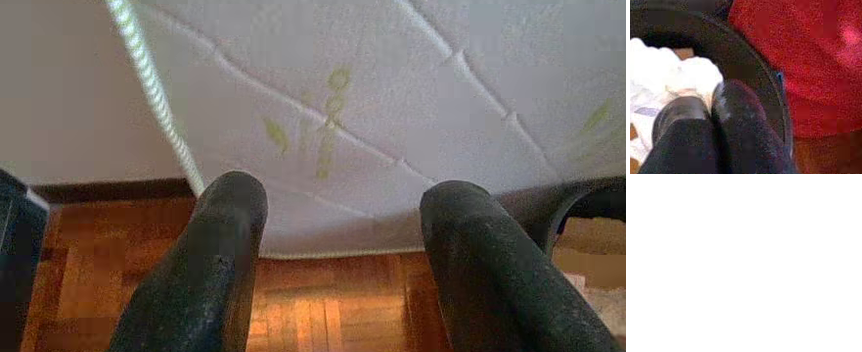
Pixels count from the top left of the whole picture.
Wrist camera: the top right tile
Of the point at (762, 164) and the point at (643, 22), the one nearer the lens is the point at (762, 164).
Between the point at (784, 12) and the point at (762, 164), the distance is 26.2 cm.
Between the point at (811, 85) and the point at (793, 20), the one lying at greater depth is the point at (811, 85).
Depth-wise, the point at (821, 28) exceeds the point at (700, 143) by 24.2 cm.
